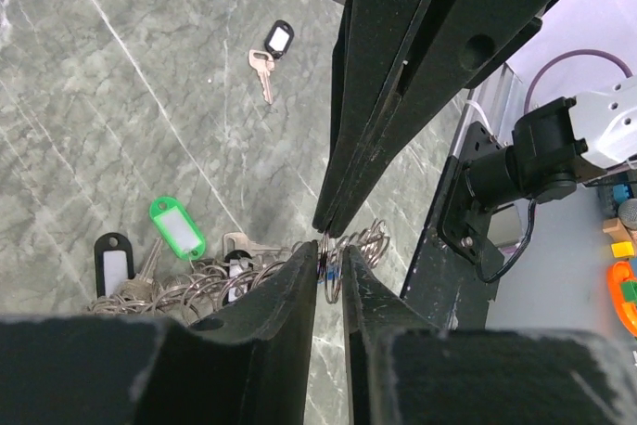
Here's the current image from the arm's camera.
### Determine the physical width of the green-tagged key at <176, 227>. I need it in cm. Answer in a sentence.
The green-tagged key at <176, 227> has a width of 2.3 centimeters.

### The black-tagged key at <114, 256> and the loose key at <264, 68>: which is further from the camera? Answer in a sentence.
For the black-tagged key at <114, 256> versus the loose key at <264, 68>, the deeper object is the loose key.

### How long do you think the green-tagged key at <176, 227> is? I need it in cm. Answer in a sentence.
In the real world, the longest dimension of the green-tagged key at <176, 227> is about 5.0 centimeters.

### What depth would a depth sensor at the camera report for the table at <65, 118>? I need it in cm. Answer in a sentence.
The table has a depth from the camera of 25.5 centimeters.

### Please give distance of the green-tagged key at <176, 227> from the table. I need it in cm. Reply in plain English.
Straight-line distance, the green-tagged key at <176, 227> to the table: 9.8 centimeters.

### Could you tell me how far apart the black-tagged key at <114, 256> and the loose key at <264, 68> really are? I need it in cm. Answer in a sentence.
The real-world distance between the black-tagged key at <114, 256> and the loose key at <264, 68> is approximately 20.6 centimeters.

